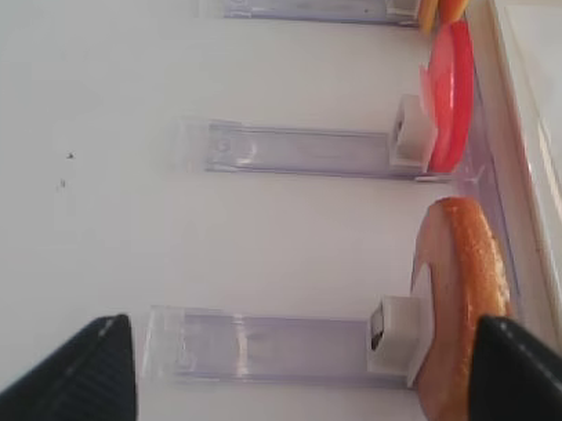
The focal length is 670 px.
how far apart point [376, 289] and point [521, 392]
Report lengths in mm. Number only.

257

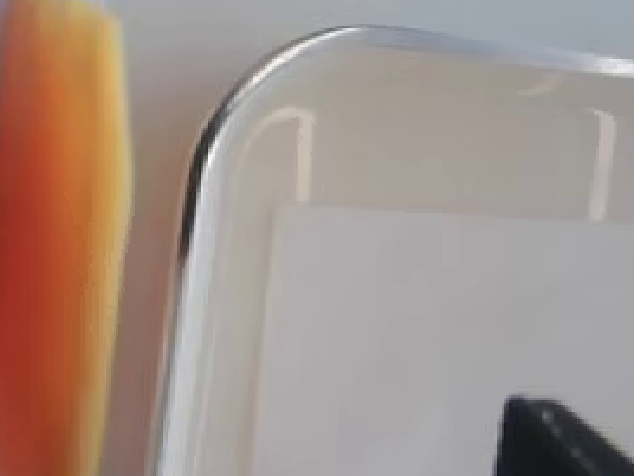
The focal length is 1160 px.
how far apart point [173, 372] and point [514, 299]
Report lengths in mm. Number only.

69

